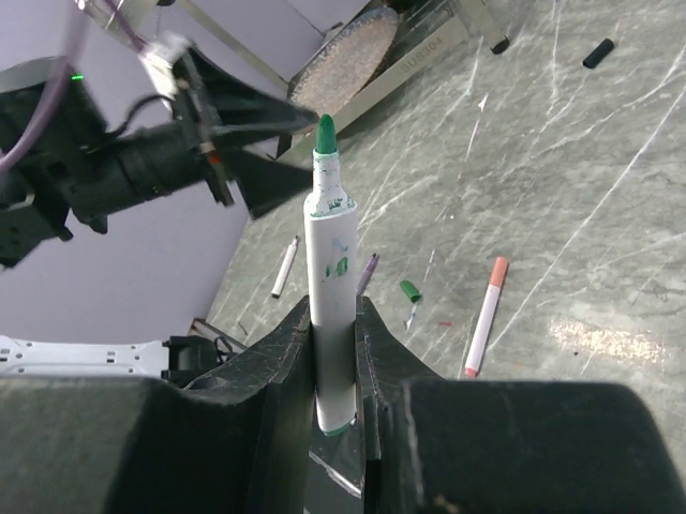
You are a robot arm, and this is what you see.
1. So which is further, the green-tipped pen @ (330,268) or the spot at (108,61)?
the spot at (108,61)
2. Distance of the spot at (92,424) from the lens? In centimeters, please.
3.2 centimeters
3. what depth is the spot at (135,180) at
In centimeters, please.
33.0 centimeters
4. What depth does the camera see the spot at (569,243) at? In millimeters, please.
392 millimeters
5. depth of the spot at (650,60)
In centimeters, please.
40.4 centimeters
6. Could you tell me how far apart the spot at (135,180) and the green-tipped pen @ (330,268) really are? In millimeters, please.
284 millimeters
